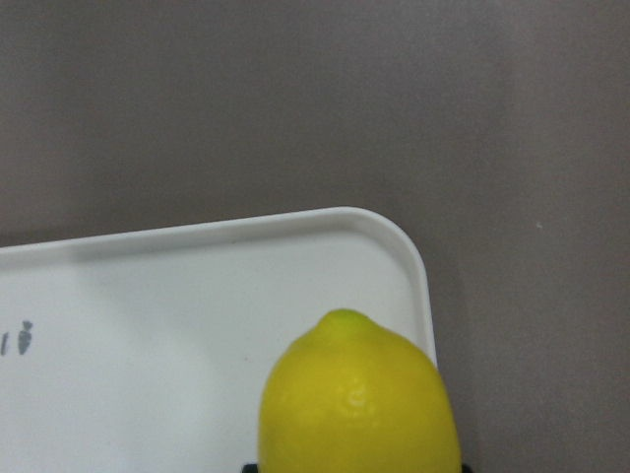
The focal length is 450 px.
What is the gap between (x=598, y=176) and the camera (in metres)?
0.19

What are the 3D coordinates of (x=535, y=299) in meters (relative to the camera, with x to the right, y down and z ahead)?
(0.095, 0.028, 0.197)

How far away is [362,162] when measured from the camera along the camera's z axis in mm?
203

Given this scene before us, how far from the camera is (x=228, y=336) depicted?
21.0 centimetres

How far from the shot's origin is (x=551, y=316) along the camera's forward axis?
0.20 metres

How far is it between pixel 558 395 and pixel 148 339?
0.611 ft

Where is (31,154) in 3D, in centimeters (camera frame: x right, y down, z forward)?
(-13.8, -3.9, 22.0)

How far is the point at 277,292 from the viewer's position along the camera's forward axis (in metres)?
0.21

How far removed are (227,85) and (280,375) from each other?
13.9 centimetres

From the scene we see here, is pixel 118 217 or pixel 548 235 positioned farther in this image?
pixel 118 217

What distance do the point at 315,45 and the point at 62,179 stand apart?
0.14 meters

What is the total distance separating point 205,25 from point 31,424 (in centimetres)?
20.9

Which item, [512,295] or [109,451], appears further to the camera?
[109,451]

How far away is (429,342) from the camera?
0.632 feet

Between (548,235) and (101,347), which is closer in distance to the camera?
(548,235)

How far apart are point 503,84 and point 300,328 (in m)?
0.14

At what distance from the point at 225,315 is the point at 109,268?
6.0 cm

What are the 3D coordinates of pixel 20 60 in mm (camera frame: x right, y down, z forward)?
(-143, -84, 219)

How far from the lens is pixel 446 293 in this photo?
0.658 feet

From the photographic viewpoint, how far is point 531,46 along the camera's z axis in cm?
19.3

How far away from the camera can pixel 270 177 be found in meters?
0.21
